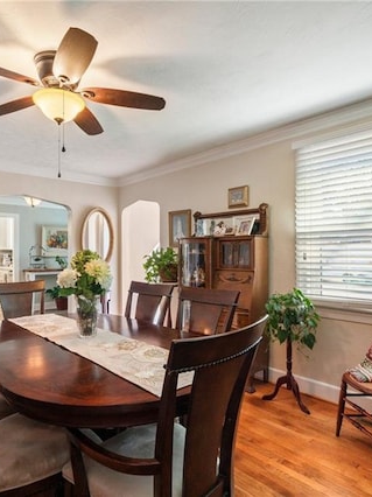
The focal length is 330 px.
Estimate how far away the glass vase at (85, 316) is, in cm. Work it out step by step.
Edge pixels: (84, 295), (84, 337)
Physical span: about 26.0 cm
Span in pixels = 337 - 295 = 42 px
Depth = focal length * physical span / span in pixels = 330 * 26.0 / 42 = 204.3 cm
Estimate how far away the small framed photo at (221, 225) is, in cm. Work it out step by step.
Edge pixels: (212, 228), (234, 228)
Physical span: about 24.8 cm
Span in pixels = 234 - 212 = 22 px
Depth = focal length * physical span / span in pixels = 330 * 24.8 / 22 = 372.0 cm
